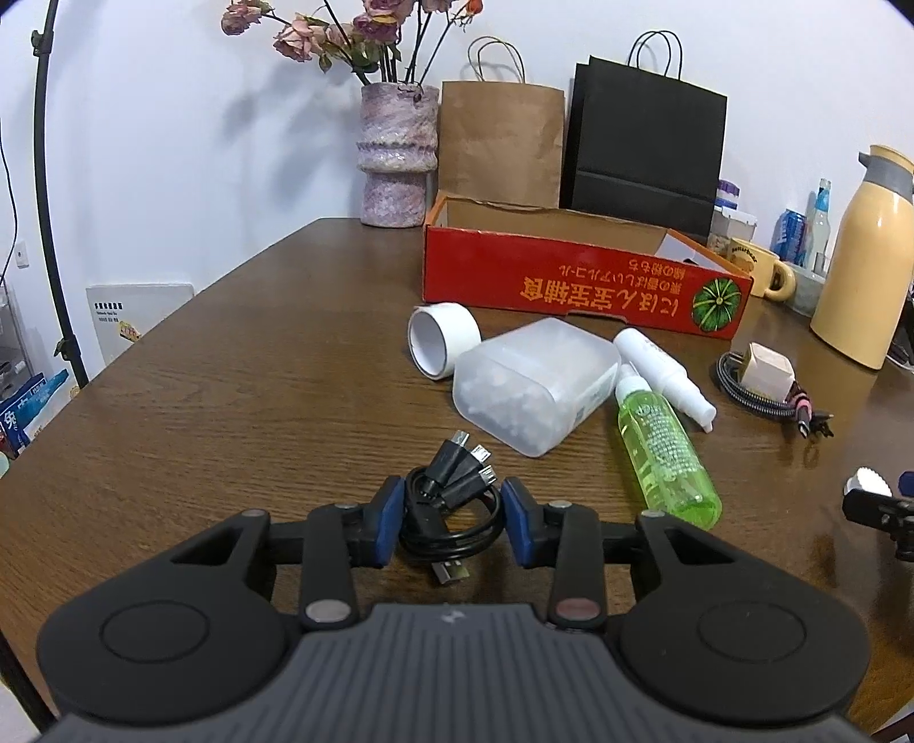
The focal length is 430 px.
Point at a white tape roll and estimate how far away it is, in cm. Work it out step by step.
Location: (443, 331)
Endpoints: (438, 304), (450, 375)
Size in the image = sqrt((450 - 438)^2 + (375 - 304)^2) = 72 px
Physical size: about 4.3 cm
Depth = focal length * physical size / size in the image = 430 * 4.3 / 72 = 25.7 cm
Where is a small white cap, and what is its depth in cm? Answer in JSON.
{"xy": [629, 383], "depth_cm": 23.4}
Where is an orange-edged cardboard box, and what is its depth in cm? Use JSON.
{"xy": [528, 259], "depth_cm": 34.8}
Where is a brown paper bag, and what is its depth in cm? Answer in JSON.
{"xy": [500, 140], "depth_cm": 60.8}
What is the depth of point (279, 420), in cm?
22.3
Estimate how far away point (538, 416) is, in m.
0.197
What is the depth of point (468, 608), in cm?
6.0
